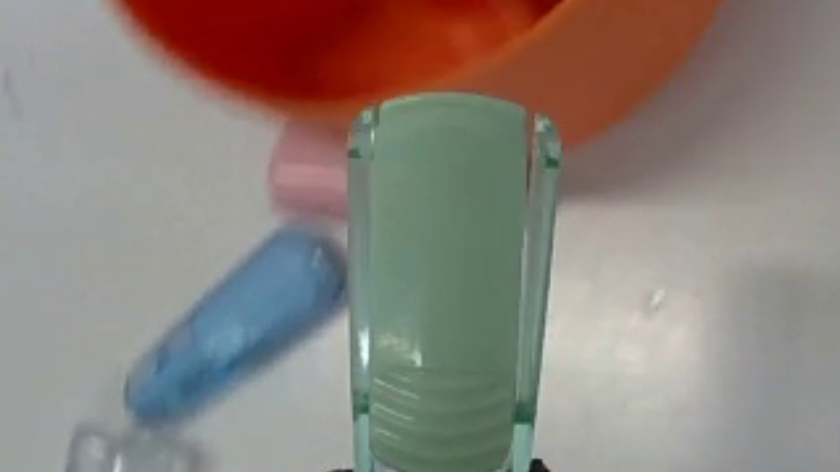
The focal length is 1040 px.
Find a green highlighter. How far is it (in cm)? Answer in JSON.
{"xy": [448, 170], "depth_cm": 12.7}
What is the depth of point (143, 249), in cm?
34.0
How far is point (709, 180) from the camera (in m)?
0.274
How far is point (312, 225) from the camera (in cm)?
31.5
